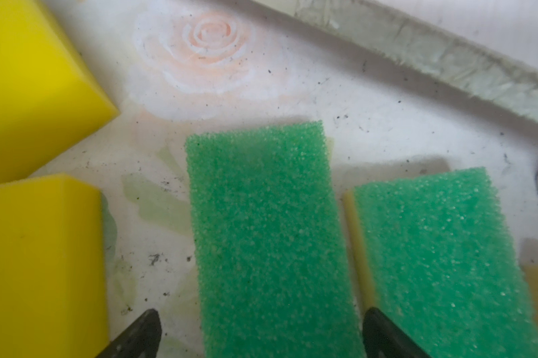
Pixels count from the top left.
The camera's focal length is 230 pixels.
> Two claims: the green sponge at [283, 343] is to the left of the yellow sponge at [27, 312], or the green sponge at [283, 343] is to the right of the yellow sponge at [27, 312], from the camera's view. Which direction appears in the true claim: right or left?
(a) right
(b) left
(a)
> If x-coordinates increased from the right edge toward the left edge, would the yellow sponge at [27, 312] have a lower x-coordinate than the green sponge at [283, 343]?
(a) no
(b) yes
(a)
